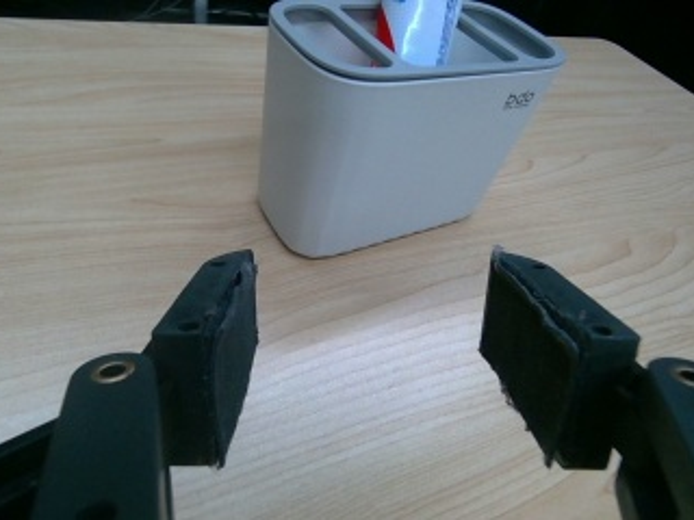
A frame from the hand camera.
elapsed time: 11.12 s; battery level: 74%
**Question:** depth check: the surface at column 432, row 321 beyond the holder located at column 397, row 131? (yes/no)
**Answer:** yes

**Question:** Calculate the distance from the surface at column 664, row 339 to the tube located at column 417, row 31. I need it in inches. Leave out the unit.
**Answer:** 9.0

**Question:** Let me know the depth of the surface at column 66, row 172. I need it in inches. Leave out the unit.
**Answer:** 10.6

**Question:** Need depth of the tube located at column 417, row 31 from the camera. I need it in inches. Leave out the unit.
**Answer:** 9.3

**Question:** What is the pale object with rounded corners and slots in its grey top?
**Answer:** It is a holder with several compartments, like one for toothbrushes.

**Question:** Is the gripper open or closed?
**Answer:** It is open.

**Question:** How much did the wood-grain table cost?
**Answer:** The photo doesn't show a price, so I can't tell what the table cost.

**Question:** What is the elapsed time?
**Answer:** 11.12 s

